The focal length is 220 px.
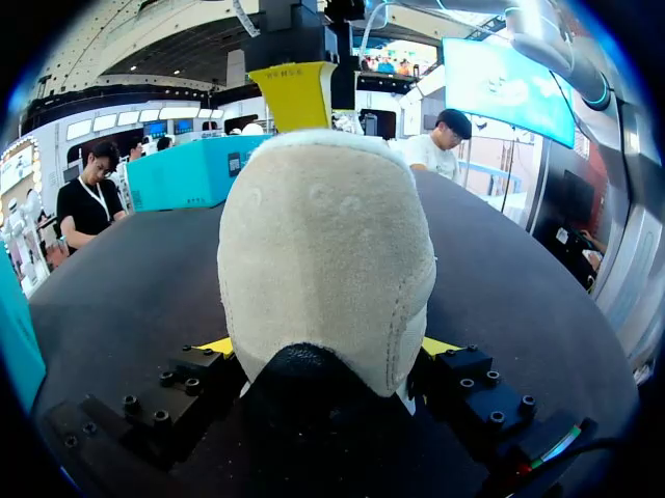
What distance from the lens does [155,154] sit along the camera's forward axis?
12.78 inches

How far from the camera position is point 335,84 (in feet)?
0.42

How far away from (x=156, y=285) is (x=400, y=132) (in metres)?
6.38

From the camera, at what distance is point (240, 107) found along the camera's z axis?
16.421ft

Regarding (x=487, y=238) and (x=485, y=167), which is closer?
(x=487, y=238)

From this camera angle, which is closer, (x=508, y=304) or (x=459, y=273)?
(x=508, y=304)

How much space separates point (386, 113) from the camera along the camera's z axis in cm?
419.1

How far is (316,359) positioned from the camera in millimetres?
49

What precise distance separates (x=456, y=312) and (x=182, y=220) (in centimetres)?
42.9

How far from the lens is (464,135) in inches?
39.43

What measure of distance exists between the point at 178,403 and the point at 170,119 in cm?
722.3

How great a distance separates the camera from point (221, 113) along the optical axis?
16.567ft

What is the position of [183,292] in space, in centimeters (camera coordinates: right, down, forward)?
(-13.9, 3.6, 17.2)

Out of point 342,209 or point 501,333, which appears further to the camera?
point 501,333

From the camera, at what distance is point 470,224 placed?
328 mm

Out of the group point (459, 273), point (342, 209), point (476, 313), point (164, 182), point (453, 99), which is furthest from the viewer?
point (453, 99)

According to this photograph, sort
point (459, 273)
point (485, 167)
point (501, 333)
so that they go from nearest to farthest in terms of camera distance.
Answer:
point (501, 333)
point (459, 273)
point (485, 167)

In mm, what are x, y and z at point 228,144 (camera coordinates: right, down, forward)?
(-220, -235, 394)

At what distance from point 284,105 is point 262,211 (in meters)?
0.05

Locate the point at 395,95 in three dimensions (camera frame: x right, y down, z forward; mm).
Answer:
(1808, -4410, 4776)

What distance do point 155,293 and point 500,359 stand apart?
1.003 ft

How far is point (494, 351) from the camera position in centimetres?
11.7

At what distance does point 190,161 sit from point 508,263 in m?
0.55
